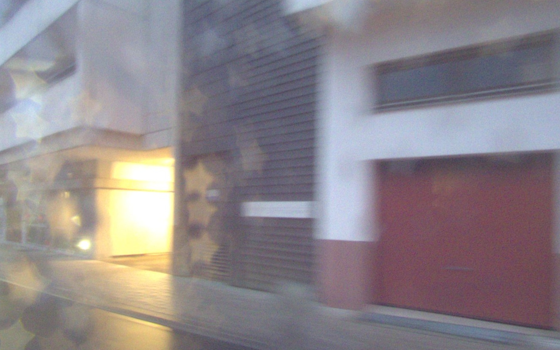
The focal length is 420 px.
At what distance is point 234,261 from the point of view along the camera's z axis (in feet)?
27.2

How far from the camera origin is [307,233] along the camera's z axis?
7.19m

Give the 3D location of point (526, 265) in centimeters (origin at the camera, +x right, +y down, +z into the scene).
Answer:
(303, 111, 567)

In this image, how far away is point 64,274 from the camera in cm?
993

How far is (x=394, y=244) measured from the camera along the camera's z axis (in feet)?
21.2

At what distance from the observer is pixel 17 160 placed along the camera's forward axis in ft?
42.2

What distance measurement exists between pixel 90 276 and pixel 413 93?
1061 cm

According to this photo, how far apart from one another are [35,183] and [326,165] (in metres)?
14.9

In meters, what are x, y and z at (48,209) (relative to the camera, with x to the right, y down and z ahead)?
(-8.44, 1.20, 14.47)

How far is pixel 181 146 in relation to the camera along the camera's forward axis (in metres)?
9.69

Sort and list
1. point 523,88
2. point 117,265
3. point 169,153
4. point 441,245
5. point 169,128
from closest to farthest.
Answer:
point 523,88 < point 441,245 < point 169,128 < point 169,153 < point 117,265

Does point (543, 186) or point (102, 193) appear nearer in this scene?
point (543, 186)

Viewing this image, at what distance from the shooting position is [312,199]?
717 centimetres

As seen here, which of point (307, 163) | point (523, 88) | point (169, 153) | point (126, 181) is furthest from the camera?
point (126, 181)

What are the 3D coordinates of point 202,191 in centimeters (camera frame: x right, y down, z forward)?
(-174, 34, 928)

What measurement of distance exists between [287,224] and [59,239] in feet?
35.6

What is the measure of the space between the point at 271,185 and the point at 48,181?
10725 millimetres

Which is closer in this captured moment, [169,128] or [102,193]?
[169,128]

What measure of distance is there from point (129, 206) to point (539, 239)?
11.2 metres

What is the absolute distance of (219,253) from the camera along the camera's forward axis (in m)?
8.85

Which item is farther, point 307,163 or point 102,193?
point 102,193

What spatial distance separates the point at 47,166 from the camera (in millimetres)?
14294

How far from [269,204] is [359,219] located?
1.93 m
